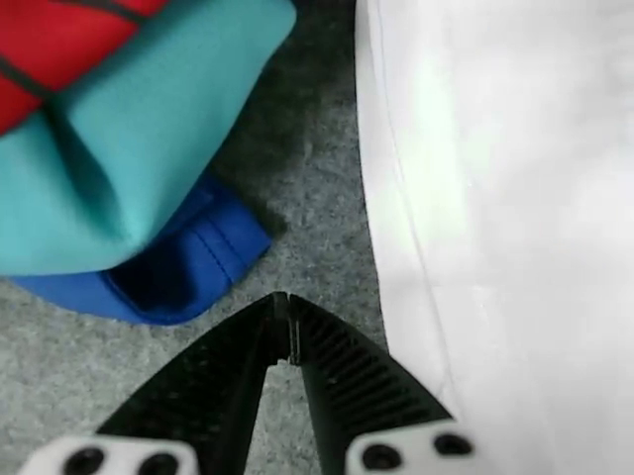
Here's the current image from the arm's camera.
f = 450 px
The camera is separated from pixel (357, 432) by 81mm.
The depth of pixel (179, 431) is 79mm.
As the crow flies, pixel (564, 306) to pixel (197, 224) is 108mm.
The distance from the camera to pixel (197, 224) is 130mm.
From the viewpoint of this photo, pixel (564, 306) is 130mm away.
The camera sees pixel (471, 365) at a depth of 131mm.
